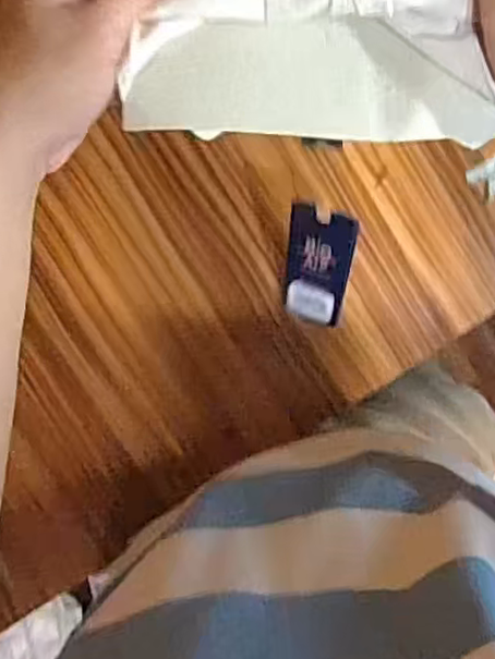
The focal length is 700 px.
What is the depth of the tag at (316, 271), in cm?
50.3
